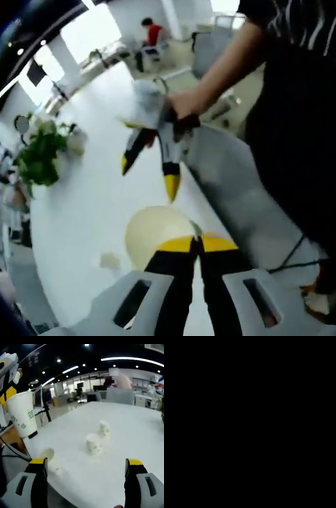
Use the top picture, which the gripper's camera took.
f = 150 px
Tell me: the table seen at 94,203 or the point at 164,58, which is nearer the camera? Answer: The table seen at 94,203.
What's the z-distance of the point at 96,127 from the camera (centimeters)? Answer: 76.4 cm.
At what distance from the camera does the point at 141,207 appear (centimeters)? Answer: 44.7 cm.
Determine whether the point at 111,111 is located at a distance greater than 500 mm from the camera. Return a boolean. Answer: True
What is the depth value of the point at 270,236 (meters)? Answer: 0.229 m.
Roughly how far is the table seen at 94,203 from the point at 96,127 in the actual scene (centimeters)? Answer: 45.5 cm.
